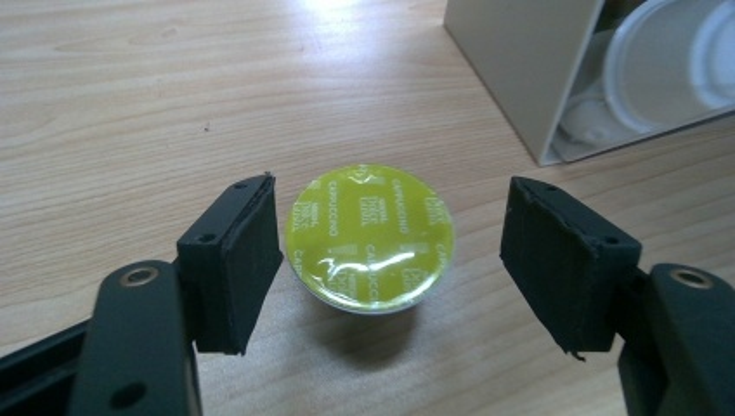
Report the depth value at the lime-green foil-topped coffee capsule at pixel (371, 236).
11.7 cm
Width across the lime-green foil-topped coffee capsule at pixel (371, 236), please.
5.2 cm
